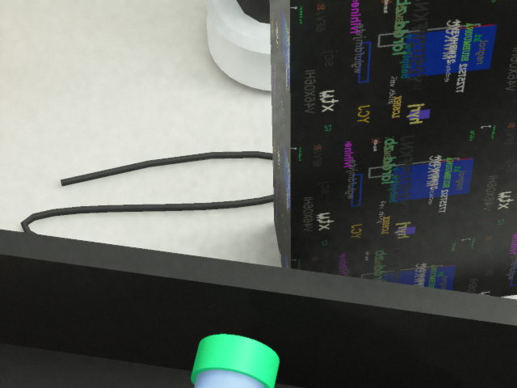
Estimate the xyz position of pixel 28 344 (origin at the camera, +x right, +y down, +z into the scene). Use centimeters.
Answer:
(-10.0, 6.6, 59.6)

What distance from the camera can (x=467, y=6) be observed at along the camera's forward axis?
458mm

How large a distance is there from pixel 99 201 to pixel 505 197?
0.200 meters

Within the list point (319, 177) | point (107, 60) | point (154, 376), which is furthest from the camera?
point (107, 60)

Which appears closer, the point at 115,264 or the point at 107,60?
the point at 115,264

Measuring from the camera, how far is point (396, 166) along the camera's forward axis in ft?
1.718

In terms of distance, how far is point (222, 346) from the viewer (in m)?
0.484

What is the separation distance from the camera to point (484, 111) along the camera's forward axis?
1.654 ft

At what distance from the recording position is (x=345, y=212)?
0.543 m

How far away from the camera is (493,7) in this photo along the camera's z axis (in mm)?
460

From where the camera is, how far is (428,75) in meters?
0.484

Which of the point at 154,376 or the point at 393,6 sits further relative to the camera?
the point at 154,376

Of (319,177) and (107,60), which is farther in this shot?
(107,60)

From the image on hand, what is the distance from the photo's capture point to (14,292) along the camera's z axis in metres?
0.561

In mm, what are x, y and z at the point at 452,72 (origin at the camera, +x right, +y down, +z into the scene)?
(69, -43, 484)

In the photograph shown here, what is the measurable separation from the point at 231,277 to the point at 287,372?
0.065 meters

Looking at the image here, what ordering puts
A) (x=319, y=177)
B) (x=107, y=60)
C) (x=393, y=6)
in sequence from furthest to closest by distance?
(x=107, y=60) → (x=319, y=177) → (x=393, y=6)

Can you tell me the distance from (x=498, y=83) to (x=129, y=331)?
0.614 ft

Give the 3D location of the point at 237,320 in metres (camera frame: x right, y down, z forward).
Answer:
(-0.008, 0.051, 0.548)

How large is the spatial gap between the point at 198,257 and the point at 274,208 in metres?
0.097

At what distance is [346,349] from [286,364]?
0.032 meters

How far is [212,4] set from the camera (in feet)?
2.221

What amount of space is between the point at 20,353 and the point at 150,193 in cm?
10.3
